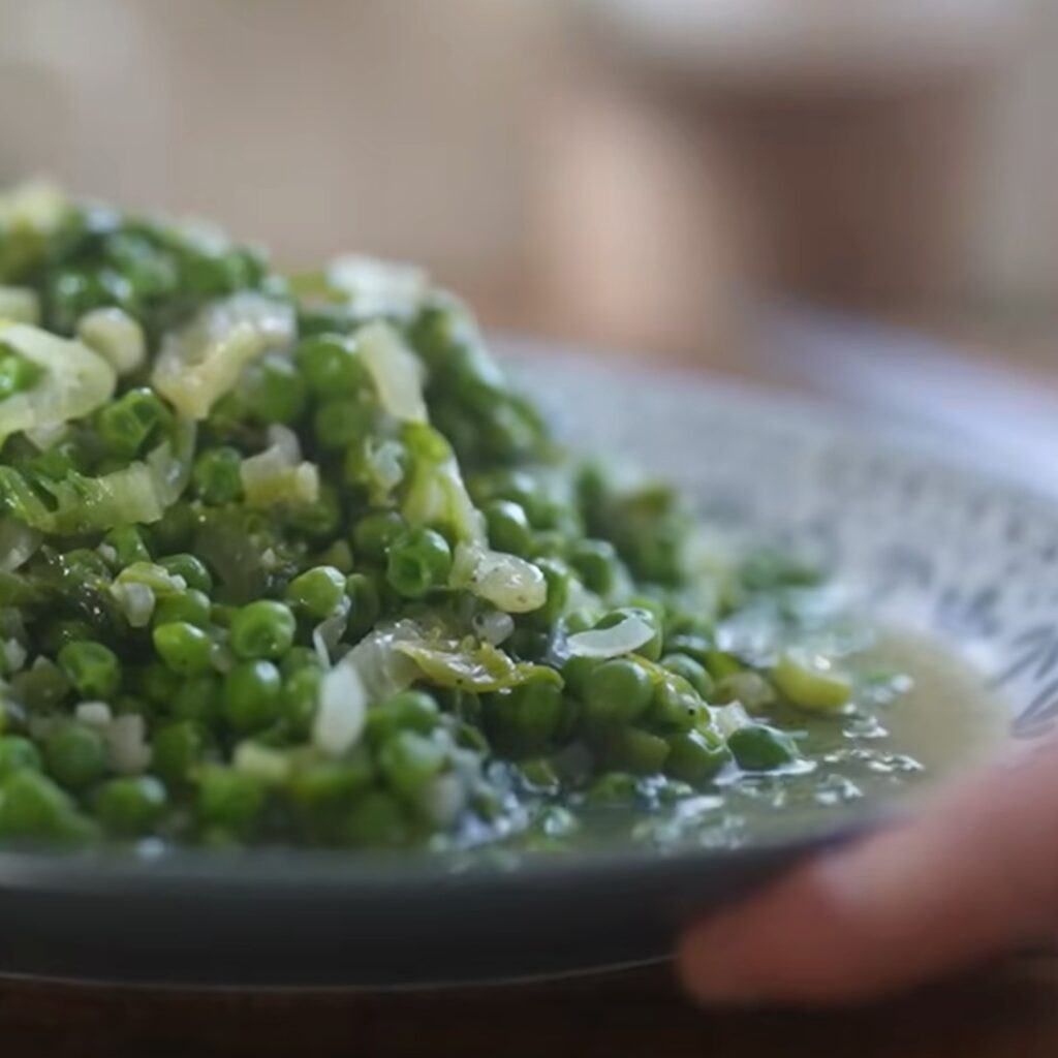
**Question:** From where the camera stands, is the green pea at 525,717 or the point at 963,469 closer?
**Answer:** That would be the green pea at 525,717.

**Question:** Please report the distance between the lens and the cooked green pea at 810,681. Use cm.
**Answer:** Estimated at 35.9 cm.

**Question:** Measured from the camera, is the point at 664,882 farther than the point at 111,380? Answer yes or no.
**Answer:** no

**Question:** Distance, the green pea at 525,717 to the white onion piece at 393,371 in cm?
**Answer:** Looks like 5.9 cm.

**Question:** What distance is there between the point at 664,882 and the cooked green pea at 810,681 in cm?
**Answer:** Close to 8.8 cm.

